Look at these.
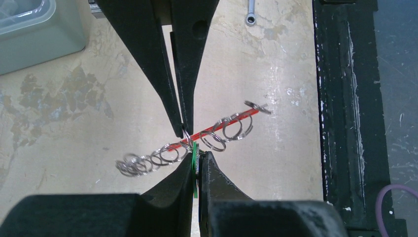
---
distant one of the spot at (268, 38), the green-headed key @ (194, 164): spot at (268, 38)
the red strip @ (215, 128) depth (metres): 0.369
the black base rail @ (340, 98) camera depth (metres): 0.385
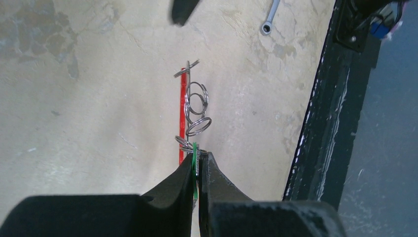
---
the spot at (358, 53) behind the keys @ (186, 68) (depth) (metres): 0.089
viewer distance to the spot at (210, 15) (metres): 0.350
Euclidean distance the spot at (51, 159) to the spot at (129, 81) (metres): 0.145
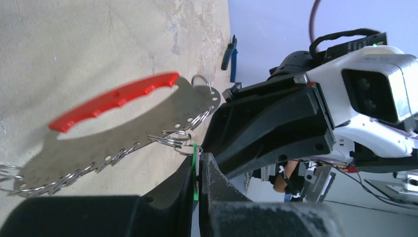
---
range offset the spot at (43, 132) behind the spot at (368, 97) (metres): 0.039
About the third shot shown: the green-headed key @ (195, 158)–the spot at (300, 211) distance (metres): 0.097
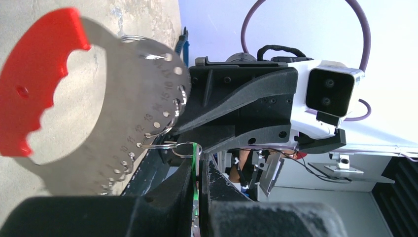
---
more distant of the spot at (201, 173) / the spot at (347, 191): spot at (347, 191)
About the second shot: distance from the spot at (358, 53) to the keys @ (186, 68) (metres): 0.350
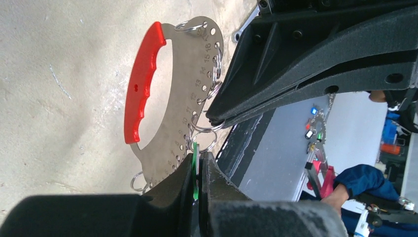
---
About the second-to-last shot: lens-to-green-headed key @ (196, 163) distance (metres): 0.117
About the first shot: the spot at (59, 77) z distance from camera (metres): 0.377
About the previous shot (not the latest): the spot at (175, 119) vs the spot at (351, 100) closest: spot at (175, 119)
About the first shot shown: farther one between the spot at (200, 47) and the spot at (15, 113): spot at (15, 113)
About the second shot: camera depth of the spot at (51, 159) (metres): 0.278
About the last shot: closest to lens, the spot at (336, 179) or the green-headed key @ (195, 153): green-headed key @ (195, 153)
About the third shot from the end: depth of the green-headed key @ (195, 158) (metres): 0.126
